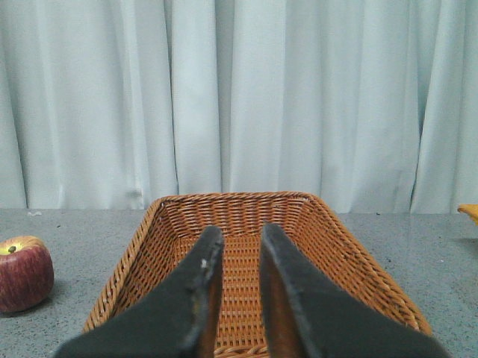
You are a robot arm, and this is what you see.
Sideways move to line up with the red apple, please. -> 8.2 inches left
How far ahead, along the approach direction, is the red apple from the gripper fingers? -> 8.2 inches
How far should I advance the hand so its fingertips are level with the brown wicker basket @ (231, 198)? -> 15.6 inches
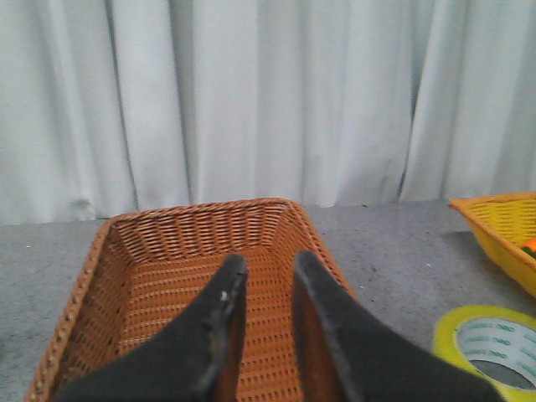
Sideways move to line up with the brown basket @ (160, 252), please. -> 5.1 inches left
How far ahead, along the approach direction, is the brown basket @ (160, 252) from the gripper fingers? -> 14.0 inches
